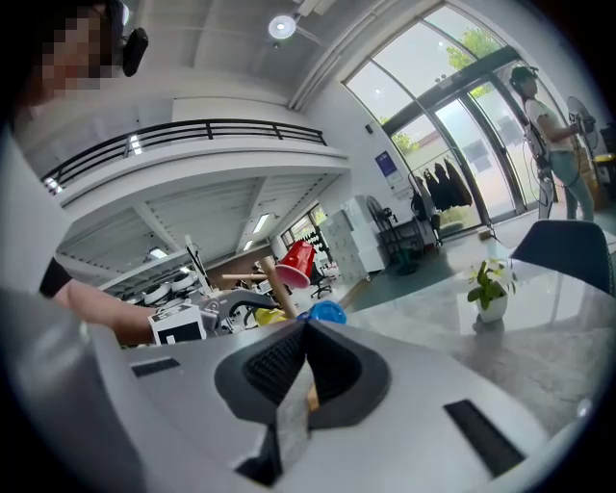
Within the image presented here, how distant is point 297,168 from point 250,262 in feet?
12.41

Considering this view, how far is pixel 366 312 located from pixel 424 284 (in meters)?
1.67

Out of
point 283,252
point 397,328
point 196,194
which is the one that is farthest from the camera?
point 283,252

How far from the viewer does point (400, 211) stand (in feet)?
8.57

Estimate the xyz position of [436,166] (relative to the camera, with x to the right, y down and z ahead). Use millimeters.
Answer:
(2081, -1361, 1761)

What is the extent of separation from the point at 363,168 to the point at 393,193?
2.819 feet

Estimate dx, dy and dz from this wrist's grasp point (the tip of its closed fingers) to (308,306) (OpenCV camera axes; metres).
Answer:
(-0.059, 1.431, 3.398)

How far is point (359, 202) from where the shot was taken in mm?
2970

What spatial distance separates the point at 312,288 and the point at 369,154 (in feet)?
13.94

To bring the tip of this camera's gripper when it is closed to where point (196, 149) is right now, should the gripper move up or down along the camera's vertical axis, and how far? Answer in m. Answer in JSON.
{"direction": "up", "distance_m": 1.210}

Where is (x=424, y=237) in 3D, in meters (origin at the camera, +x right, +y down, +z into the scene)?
(2.236, -0.210, 2.415)

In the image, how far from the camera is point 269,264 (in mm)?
236

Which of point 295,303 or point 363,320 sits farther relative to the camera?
point 295,303

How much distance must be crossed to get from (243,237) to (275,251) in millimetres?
1250

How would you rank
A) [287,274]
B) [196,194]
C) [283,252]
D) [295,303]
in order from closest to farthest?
[287,274] < [196,194] < [295,303] < [283,252]

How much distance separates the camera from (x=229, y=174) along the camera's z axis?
1.61 meters

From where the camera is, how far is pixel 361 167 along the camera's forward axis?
2.89m

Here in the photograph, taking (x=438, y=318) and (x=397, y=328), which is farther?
(x=397, y=328)

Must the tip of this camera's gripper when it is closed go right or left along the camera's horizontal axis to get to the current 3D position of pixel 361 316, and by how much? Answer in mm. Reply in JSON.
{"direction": "right", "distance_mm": 204}

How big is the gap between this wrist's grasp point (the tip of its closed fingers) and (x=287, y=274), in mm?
151

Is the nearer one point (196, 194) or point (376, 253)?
point (196, 194)

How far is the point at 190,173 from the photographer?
1.25 metres

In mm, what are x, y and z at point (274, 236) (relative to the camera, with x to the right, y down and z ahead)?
(-1317, -420, 5141)

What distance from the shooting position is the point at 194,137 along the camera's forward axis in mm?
1525

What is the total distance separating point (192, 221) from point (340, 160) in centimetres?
347.5

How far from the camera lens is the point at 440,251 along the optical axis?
2.10 m

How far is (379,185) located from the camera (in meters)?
2.75
